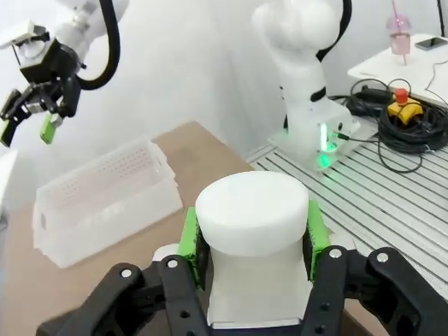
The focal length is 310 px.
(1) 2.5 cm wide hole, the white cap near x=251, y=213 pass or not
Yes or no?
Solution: no
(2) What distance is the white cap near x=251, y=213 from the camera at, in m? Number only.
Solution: 0.123
